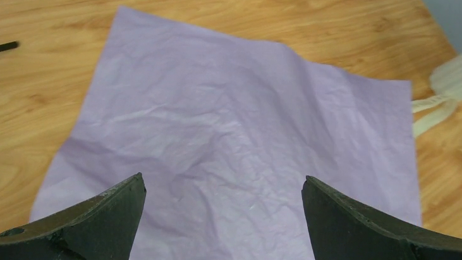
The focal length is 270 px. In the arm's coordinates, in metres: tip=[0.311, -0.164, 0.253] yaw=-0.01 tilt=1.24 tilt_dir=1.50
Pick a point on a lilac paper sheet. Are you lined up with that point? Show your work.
Lilac paper sheet: at (227, 117)
Going straight down, the gripper lands at: (191, 217)
Error right in the image: about 0.049 m
Error up in the image: about 0.153 m
Image right, in the arm's axes = (cos(yaw), sin(yaw)) = (cos(-0.01), sin(-0.01)) = (1.000, -0.010)
Image up, in the arm's axes = (-sin(yaw), cos(yaw)) = (0.010, 1.000)
Move = error right * image right + error up * image up = 0.049 * (1.000, -0.010) + 0.153 * (0.010, 1.000) = (0.051, 0.153) m
New position = tip + move = (0.311, -0.164) + (0.051, 0.153) = (0.362, -0.011) m
Length of the move = sqrt(0.051^2 + 0.153^2) = 0.161 m
Lined up (within 0.02 m)? 0.161 >= 0.02, so no
